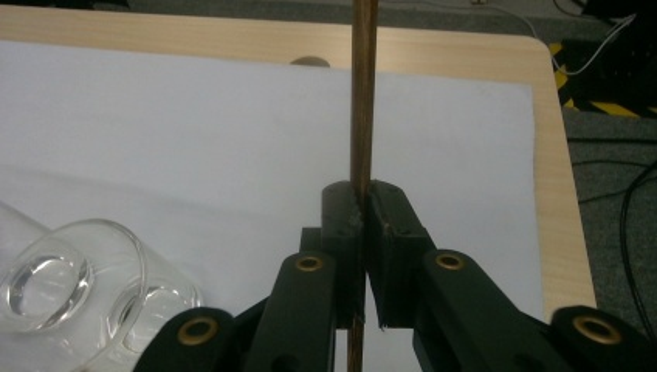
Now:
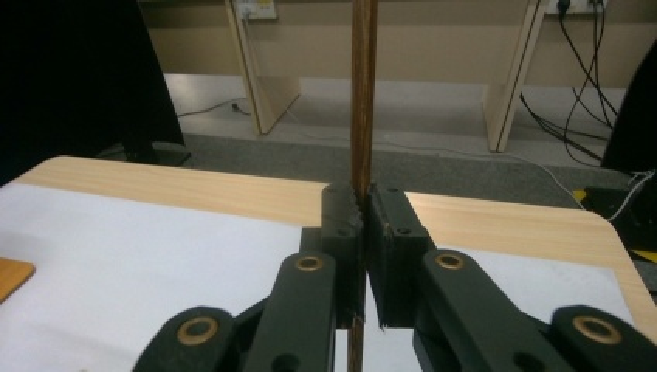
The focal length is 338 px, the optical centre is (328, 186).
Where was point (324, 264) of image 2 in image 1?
on the gripper
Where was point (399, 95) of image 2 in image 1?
out of view
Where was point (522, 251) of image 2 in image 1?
[458, 78]
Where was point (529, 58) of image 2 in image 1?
out of view
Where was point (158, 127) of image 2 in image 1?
out of view
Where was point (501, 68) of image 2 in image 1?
out of view
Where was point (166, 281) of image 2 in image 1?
[106, 120]
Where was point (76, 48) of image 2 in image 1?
out of view
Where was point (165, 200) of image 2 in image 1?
[96, 47]
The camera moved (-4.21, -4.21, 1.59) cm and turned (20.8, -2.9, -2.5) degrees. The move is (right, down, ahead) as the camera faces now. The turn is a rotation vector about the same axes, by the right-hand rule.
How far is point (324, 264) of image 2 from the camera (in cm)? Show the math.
Same point in image 1: it moves with the camera, so can't triangulate
Depth by eye ≈ 6.9 cm
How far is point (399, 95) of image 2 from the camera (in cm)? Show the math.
Same point in image 1: out of view, so can't triangulate
Depth by eye ≈ 216.3 cm
